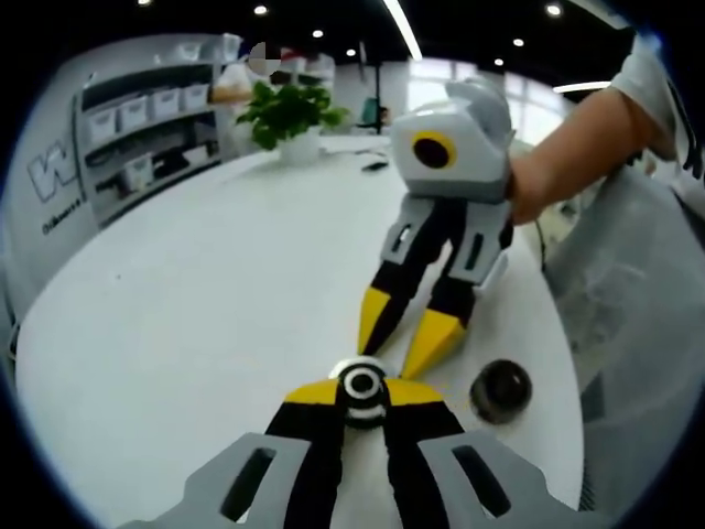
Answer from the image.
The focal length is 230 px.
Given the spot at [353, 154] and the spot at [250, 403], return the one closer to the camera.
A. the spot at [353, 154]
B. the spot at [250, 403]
B. the spot at [250, 403]

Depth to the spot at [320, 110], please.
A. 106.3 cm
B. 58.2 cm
B. 58.2 cm

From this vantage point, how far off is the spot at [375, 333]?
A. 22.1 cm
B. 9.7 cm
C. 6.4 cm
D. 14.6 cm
D. 14.6 cm

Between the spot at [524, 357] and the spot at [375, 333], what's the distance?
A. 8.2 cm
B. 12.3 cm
B. 12.3 cm

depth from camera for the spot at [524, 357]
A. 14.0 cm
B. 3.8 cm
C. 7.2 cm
A. 14.0 cm

